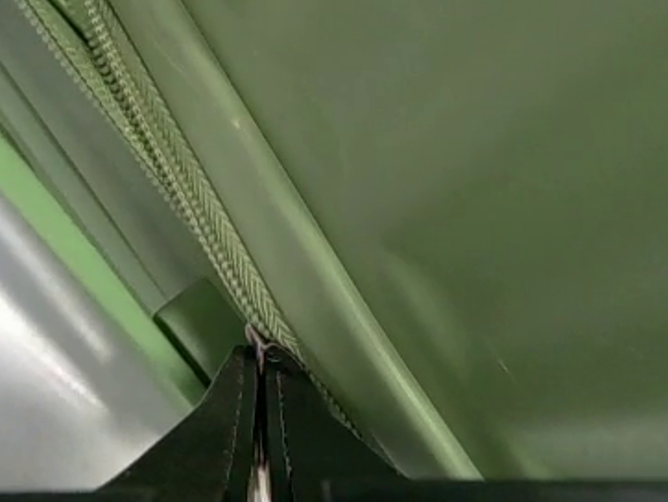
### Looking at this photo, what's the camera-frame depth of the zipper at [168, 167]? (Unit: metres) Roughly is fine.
0.13

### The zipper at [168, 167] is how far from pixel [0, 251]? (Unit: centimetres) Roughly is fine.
11

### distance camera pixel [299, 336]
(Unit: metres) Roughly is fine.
0.14

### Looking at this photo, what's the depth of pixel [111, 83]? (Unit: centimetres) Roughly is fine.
13

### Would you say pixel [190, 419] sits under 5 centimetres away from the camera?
nope

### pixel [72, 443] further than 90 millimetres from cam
yep

